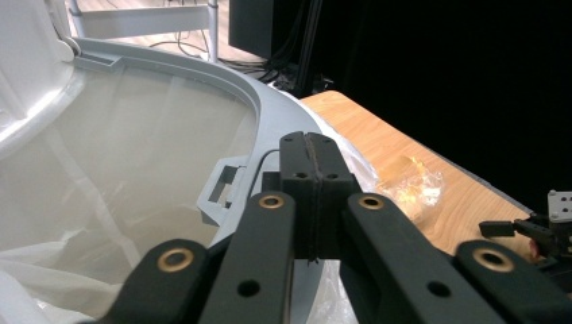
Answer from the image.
Of the two, the spot at 360,118 and the spot at 234,103, the farther is the spot at 360,118.
The scene depth at the spot at 220,127 is 19.5 cm.
The spot at 15,62 lies at roughly 14.4 cm from the camera.
Of the spot at 77,87 and the spot at 370,236, nearest the camera position is the spot at 370,236.
The spot at 23,132 lies at a distance from the spot at 234,103 of about 11.3 cm.
